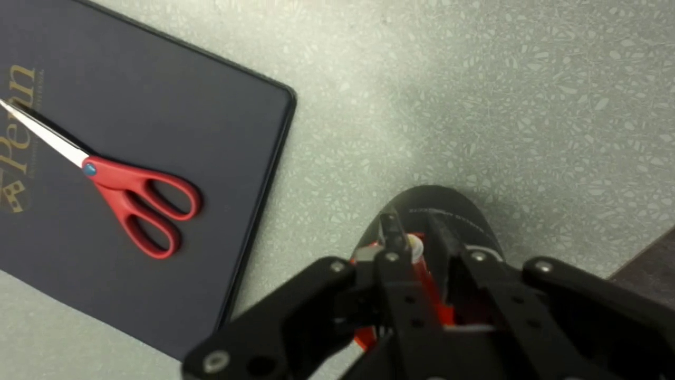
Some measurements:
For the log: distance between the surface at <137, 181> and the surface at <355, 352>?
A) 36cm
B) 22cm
B) 22cm
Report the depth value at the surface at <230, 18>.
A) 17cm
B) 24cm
B) 24cm
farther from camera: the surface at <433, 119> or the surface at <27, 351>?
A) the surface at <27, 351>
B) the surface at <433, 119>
A) the surface at <27, 351>
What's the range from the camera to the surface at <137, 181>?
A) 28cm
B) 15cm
A) 28cm
